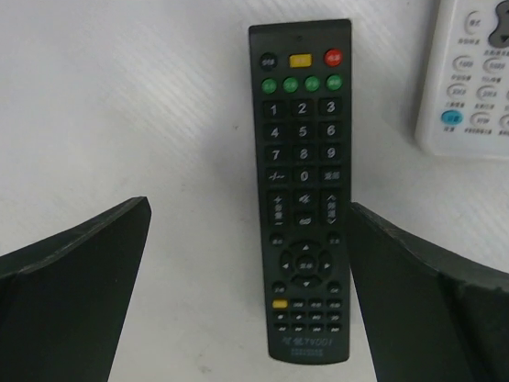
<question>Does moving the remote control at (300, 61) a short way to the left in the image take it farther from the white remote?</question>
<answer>Yes.</answer>
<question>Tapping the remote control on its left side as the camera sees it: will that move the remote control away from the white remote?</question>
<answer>No.</answer>
